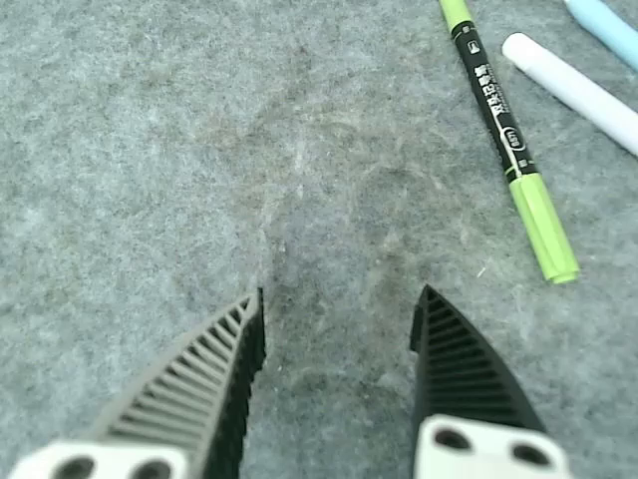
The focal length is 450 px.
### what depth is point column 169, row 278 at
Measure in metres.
0.159

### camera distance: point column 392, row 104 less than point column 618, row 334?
No

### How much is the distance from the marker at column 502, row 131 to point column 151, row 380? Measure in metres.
0.145

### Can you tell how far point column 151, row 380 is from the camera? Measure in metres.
0.090

